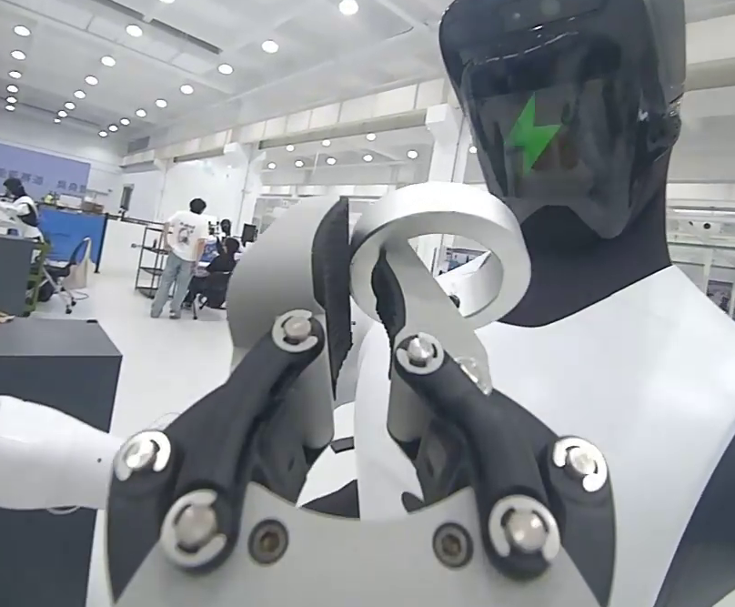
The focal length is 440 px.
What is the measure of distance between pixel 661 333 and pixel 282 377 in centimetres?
29.2

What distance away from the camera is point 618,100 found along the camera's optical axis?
0.885ft

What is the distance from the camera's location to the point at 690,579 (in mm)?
252

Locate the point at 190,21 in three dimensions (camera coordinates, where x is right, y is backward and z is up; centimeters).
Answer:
(-247.6, -543.8, 389.7)

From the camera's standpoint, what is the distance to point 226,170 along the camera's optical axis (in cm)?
714.0

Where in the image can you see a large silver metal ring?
(438, 237)

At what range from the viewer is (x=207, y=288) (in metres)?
5.50

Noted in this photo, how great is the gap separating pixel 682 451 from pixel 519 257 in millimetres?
198

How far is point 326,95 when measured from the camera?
6890 millimetres

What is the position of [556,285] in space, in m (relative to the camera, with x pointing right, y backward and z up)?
(0.146, -0.340, 0.014)

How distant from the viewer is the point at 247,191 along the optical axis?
23.462 ft

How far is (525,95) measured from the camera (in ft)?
0.98

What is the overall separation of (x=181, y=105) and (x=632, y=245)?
8.46 metres

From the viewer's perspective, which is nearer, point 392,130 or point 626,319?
point 626,319

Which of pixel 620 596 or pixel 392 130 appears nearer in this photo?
pixel 620 596

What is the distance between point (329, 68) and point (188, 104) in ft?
9.37

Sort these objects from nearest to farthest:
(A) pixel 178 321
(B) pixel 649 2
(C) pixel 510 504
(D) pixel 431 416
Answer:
1. (C) pixel 510 504
2. (D) pixel 431 416
3. (B) pixel 649 2
4. (A) pixel 178 321

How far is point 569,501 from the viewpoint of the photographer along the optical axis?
0.07m
